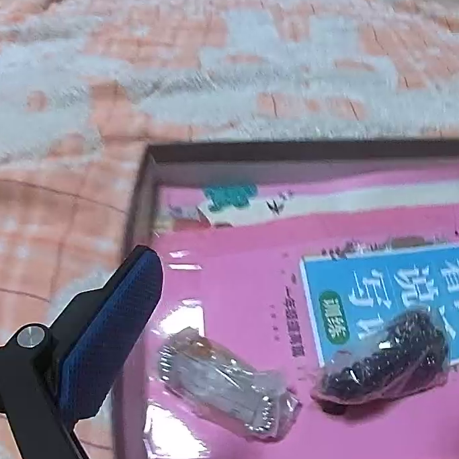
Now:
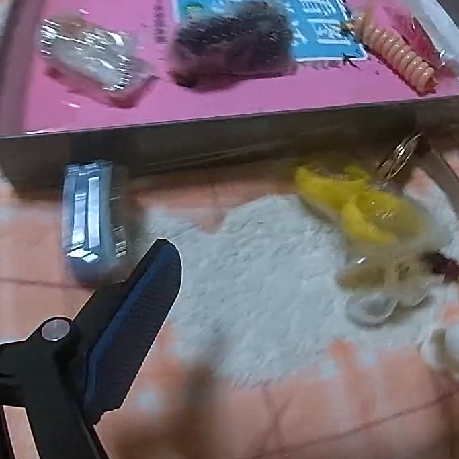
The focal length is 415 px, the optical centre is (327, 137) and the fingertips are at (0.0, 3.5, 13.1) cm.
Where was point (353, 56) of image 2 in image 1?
out of view
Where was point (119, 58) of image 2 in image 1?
[260, 394]
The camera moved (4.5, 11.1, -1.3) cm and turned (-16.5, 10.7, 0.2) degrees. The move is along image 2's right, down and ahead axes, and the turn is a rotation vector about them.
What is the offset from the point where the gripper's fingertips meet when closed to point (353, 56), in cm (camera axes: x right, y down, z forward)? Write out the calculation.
In image 1: out of view, so can't triangulate
Estimated depth ~ 26.9 cm
Right of the camera = (x - centre x) * depth / focal length = (353 - 327) * 26.9 / 415 = 1.7 cm
Down from the camera = (y - centre y) * depth / focal length = (56 - 137) * 26.9 / 415 = -5.3 cm
Offset = (right, down, depth) - fingertips = (1.7, -5.3, 26.9) - (0.0, 3.5, 13.1) = (1.7, -8.8, 13.8) cm
Between the fingers? no
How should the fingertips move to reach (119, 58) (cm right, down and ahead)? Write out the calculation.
In image 1: (260, 394)
Lens distortion: too large to triangulate
Estimated depth ~ 19.1 cm
Right of the camera ~ -10.7 cm
Down from the camera ~ -4.1 cm
Offset = (right, down, depth) - fingertips = (-10.7, -4.1, 19.1) - (0.0, 3.5, 13.1) = (-10.7, -7.6, 6.0) cm
Between the fingers? no
